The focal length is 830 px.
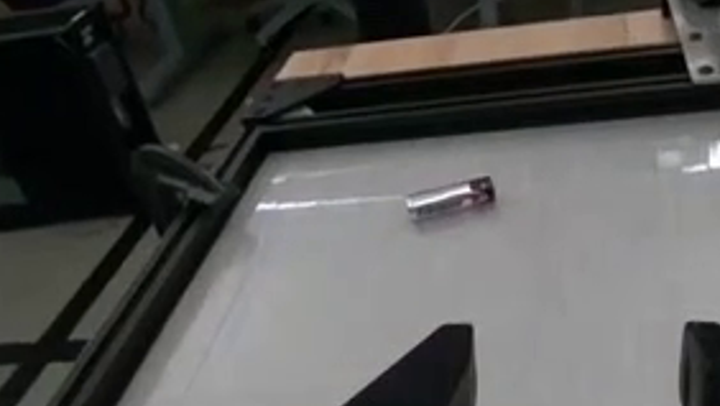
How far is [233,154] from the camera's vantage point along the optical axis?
0.549m

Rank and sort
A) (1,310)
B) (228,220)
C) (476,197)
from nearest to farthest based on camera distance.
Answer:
(476,197), (228,220), (1,310)

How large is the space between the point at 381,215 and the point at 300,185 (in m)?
0.073

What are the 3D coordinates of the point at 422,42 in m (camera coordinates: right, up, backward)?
(0.053, 0.132, -0.685)

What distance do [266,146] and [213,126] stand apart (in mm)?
2254

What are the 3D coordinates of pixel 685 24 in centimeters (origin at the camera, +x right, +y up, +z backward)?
(22.5, 12.4, -54.7)

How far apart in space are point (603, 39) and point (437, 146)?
16.8cm

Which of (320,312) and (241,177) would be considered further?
(241,177)

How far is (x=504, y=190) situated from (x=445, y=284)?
86 mm

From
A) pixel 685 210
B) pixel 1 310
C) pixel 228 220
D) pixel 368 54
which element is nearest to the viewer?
pixel 685 210

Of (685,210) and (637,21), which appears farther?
(637,21)

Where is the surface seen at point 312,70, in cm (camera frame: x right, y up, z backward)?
(-3.5, 10.7, -68.3)

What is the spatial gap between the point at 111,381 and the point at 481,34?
0.405 meters

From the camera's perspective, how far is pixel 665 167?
1.443 feet

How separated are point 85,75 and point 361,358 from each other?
6.626 feet

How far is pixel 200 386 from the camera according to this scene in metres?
0.385

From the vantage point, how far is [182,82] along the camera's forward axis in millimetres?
3159

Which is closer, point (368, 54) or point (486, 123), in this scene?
point (486, 123)

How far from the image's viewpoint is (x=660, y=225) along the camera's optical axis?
399 millimetres

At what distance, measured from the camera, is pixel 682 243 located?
38.3 centimetres

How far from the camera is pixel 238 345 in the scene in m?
0.403

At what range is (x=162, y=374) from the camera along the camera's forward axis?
0.401 metres

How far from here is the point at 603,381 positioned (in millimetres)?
322
